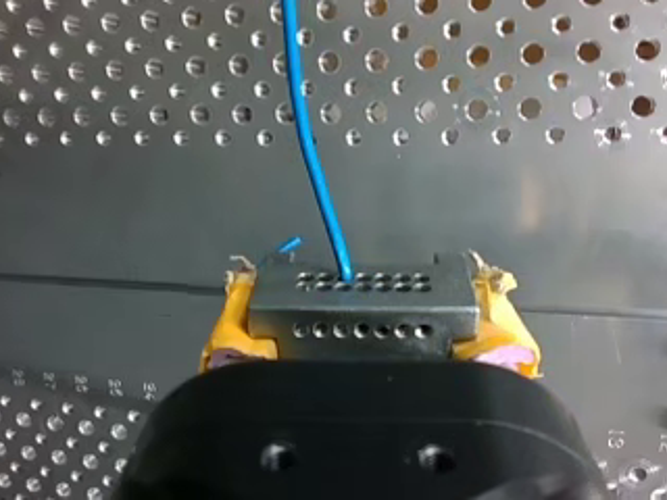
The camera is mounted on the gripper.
the spot at (x=557, y=321) camera range = 26.2 cm
sensor-to-spot at (x=449, y=421) distance = 8.1 cm
the spot at (x=238, y=90) distance to camera = 28.3 cm
spatial distance the spot at (x=557, y=321) to the spot at (x=401, y=161) = 9.6 cm
distance from camera to the spot at (x=401, y=161) = 26.9 cm
